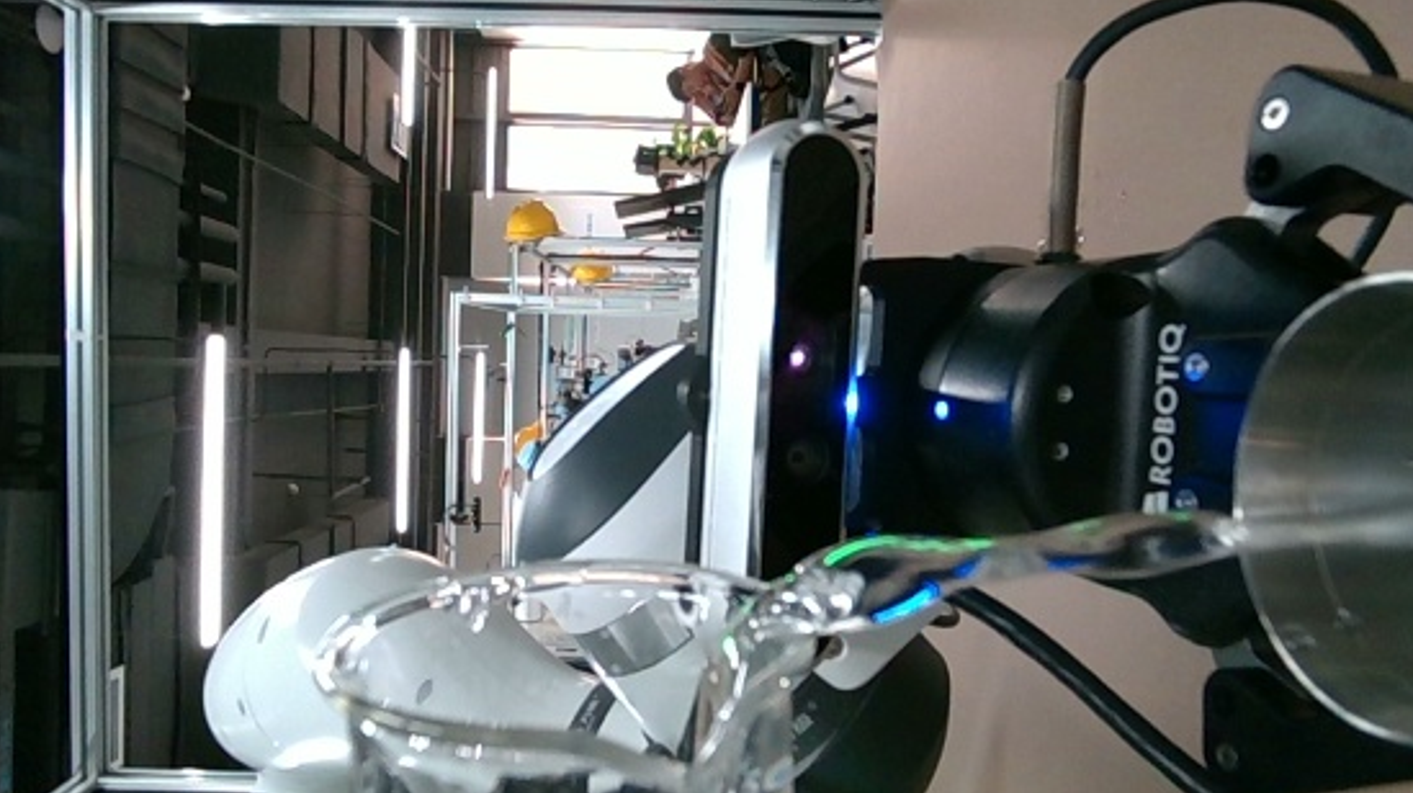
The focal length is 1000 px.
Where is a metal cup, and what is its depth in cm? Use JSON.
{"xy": [1373, 428], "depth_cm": 13.5}
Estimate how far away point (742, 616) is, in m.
0.131
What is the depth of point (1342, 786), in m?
0.177
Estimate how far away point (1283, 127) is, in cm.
19.9
